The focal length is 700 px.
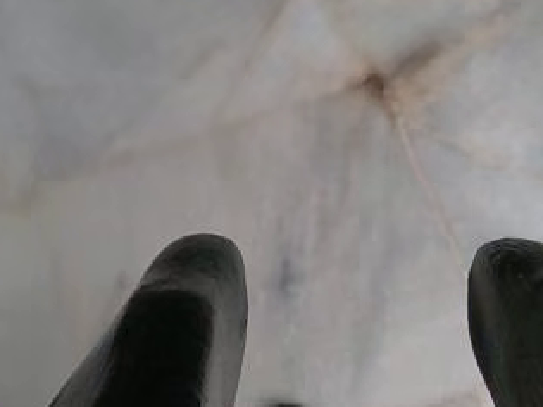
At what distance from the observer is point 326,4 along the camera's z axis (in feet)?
2.392

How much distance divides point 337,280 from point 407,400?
0.129 m

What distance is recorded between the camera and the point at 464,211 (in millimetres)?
679

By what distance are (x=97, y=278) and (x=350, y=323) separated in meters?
0.246

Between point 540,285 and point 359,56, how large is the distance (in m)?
0.659

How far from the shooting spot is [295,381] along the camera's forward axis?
642 mm

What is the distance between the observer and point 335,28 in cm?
72.3

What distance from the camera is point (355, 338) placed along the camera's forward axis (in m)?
0.650

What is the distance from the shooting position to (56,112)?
0.706 meters

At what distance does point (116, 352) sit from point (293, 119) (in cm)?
64.5

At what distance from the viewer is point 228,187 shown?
0.685 metres

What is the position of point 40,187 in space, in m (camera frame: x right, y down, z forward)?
(-0.229, -0.016, 0.689)

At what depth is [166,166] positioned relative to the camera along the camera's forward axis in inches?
27.21

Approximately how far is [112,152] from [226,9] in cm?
18.7

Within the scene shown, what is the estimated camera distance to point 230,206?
0.681 meters

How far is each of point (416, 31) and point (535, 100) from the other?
0.136 meters

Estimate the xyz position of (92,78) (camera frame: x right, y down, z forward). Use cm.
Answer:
(-18.2, -12.6, 71.4)

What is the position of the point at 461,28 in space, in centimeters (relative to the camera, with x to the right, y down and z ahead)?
(19.0, -17.5, 72.3)
